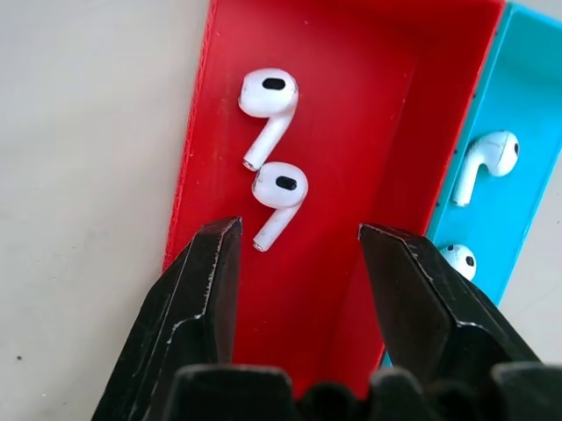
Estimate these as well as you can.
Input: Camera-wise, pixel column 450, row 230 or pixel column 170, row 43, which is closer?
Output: pixel column 170, row 43
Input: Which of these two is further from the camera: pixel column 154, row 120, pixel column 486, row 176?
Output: pixel column 486, row 176
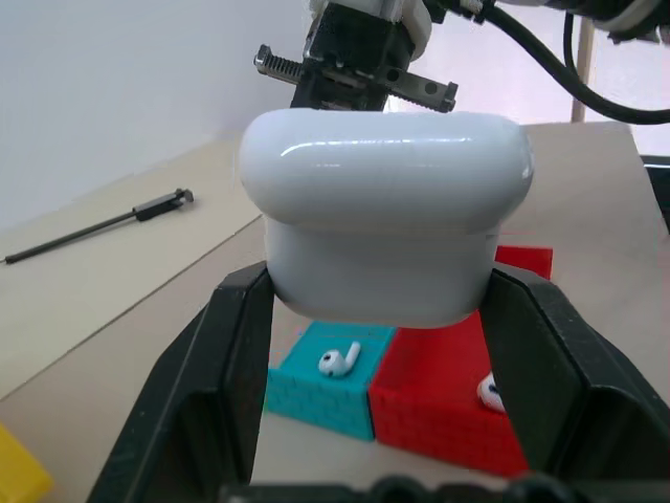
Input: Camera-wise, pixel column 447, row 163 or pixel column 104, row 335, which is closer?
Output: pixel column 447, row 163
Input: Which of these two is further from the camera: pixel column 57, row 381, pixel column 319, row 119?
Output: pixel column 57, row 381
